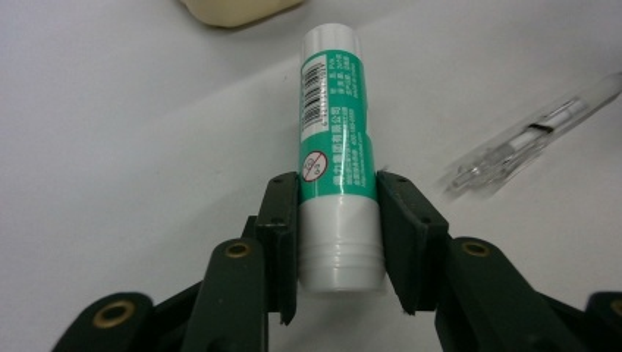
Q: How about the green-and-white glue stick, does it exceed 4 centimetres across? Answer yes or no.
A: No.
